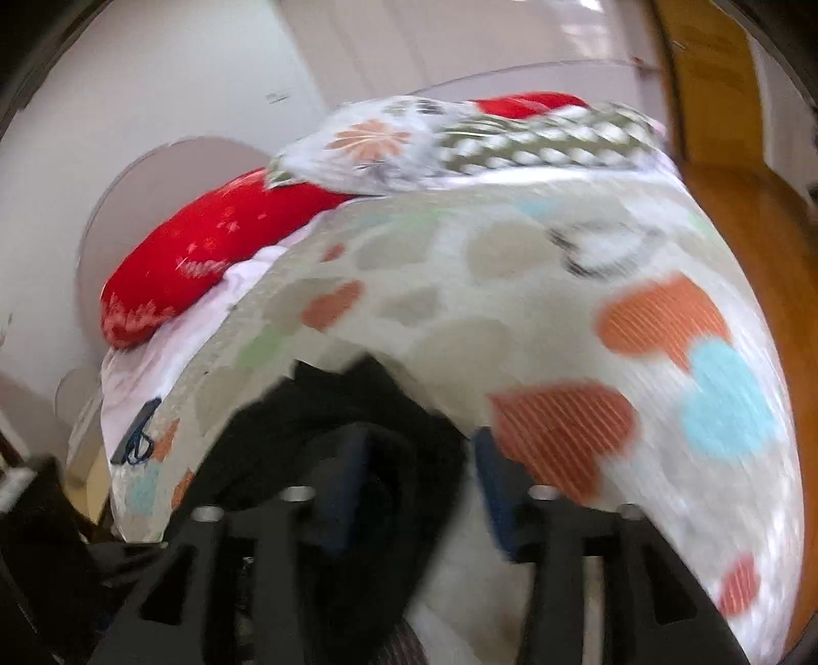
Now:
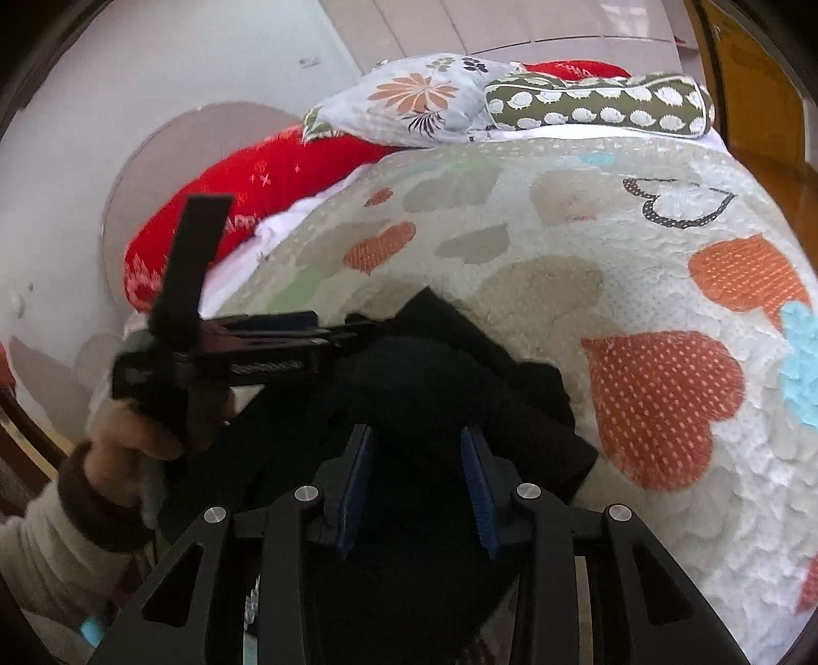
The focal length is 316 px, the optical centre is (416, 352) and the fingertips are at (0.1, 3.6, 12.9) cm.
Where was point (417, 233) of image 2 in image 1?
[364, 292]
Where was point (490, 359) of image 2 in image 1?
[411, 417]
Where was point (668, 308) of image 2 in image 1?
[571, 360]
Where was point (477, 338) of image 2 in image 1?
[402, 400]
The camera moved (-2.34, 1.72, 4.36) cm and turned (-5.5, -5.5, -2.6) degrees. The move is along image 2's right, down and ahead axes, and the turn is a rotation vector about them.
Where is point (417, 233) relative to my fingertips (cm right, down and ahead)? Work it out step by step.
Same point in image 1: (364, 292)
Lens distortion: too large to triangulate
Depth by eye ≈ 30.9 cm
Right of the camera ≈ 0.1 cm
Down from the camera ≈ -12.3 cm
From the fingertips = (right, down, depth) − fingertips = (0.1, -12.3, 30.9) − (0.1, 3.6, 12.9) = (0.0, -15.9, 18.0) cm
Is that point where the fingertips would close? no
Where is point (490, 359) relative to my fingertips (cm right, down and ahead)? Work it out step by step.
Same point in image 1: (411, 417)
Lens distortion: small
Corrected for the turn = (411, 417) rotated by (5.5, 5.5, 2.6) degrees = (439, 386)
Shift in x = 439 − 490 = -51 px
Pixels from centre = 439 − 416 = 23 px
Depth = (focal length × move right − pixels from centre × move ahead) ÷ shift = (316 × (-2.34) − 23 × 4.36) ÷ (-51) = (-739.44 − 100.28) ÷ (-51) = -839.72 ÷ (-51) = 16.5 cm
Right of the camera = (x − centre x) × depth ÷ focal length = (490 − 416) × 16.5 ÷ 316 = 3.9 cm
Down from the camera = (y − centre y) × depth ÷ focal length = (359 − 352) × 16.5 ÷ 316 = 0.4 cm
From the fingertips = (right, down, depth) − fingertips = (3.9, 0.4, 16.5) − (0.1, 3.6, 12.9) = (3.8, -3.2, 3.6) cm
Is that point where the fingertips would close? no
